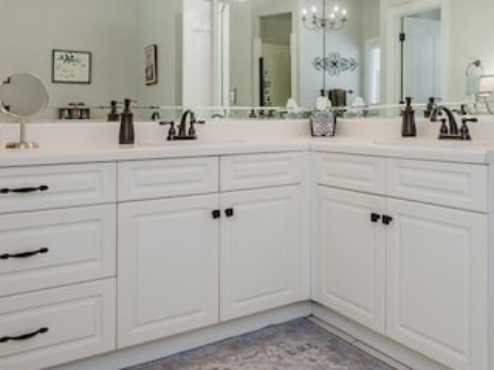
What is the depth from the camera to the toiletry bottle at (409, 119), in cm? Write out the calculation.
Edge pixels: (408, 96), (408, 137)
Actual size parallel to the image plane ≈ 21.3 cm
Size in pixels = 137 - 96 = 41 px
Focal length ≈ 500 px
Distance from the camera = focal length * actual size / size in pixels = 500 * 21.3 / 41 = 259.8 cm
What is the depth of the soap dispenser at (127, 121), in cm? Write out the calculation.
Edge pixels: (126, 98), (126, 144)
Actual size parallel to the image plane ≈ 22.5 cm
Size in pixels = 144 - 98 = 46 px
Distance from the camera = focal length * actual size / size in pixels = 500 * 22.5 / 46 = 244.6 cm
